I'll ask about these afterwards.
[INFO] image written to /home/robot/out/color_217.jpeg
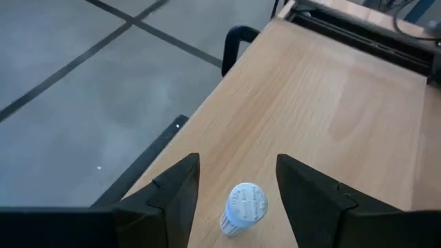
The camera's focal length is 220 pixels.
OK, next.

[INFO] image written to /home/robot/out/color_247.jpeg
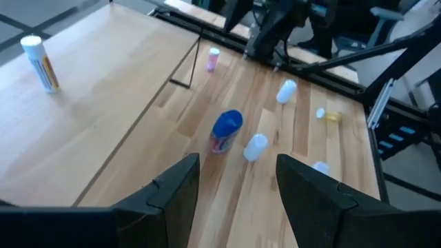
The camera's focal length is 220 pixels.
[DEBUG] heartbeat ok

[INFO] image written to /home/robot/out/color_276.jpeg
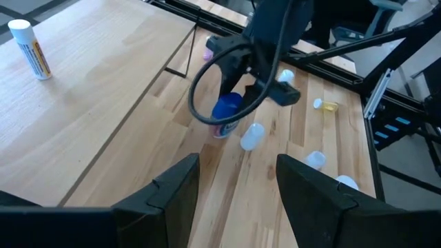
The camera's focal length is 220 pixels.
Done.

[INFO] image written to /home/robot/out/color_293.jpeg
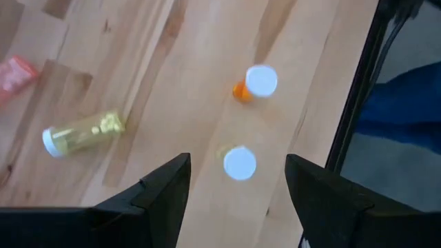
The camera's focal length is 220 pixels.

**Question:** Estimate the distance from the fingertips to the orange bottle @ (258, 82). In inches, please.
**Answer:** approx. 3.9 inches

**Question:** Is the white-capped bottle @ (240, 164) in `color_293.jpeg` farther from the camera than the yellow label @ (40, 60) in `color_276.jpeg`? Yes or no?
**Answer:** no

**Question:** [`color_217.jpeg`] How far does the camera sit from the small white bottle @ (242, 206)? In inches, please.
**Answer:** approx. 4.0 inches

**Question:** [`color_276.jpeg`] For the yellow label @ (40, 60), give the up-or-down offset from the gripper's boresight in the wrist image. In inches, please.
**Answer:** 1.5 inches up

